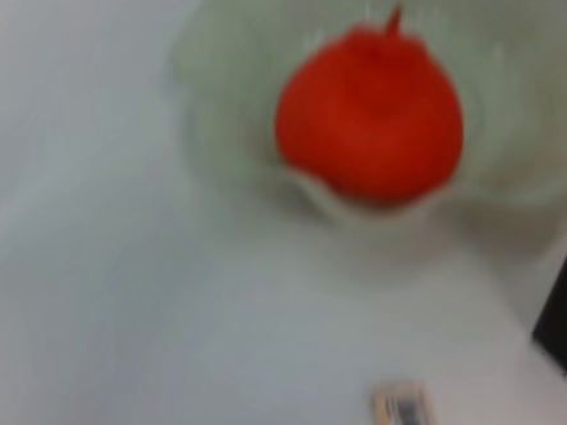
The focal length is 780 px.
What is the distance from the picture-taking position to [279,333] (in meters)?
0.350

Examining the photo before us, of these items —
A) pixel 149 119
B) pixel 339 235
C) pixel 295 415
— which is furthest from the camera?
pixel 149 119

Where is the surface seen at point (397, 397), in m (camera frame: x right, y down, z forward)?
(0.045, 0.074, 0.316)

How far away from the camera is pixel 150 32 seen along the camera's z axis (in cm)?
47.4

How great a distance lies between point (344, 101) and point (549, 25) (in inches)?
5.27

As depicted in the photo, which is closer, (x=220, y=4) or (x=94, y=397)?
(x=94, y=397)

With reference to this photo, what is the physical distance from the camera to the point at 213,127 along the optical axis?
1.226ft

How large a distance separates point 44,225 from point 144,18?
0.517 feet

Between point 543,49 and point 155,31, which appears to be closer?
point 543,49

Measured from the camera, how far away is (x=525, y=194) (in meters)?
0.341

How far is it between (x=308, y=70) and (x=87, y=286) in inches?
5.77

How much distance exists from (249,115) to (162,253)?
85 millimetres

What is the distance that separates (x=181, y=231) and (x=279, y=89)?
0.324 feet

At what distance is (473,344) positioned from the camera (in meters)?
0.340

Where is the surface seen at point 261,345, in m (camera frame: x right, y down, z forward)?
(-0.010, 0.059, 0.347)

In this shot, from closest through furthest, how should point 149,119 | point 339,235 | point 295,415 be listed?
point 295,415
point 339,235
point 149,119

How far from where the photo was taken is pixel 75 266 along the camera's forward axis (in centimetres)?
38.0

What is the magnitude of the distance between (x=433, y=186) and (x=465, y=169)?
0.130ft

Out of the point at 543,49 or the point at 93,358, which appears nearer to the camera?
the point at 93,358

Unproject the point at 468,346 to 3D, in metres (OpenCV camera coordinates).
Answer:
(0.079, 0.057, 0.340)

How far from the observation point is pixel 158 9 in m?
0.486

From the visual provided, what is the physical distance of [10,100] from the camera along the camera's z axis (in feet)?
1.474

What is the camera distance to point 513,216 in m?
0.377
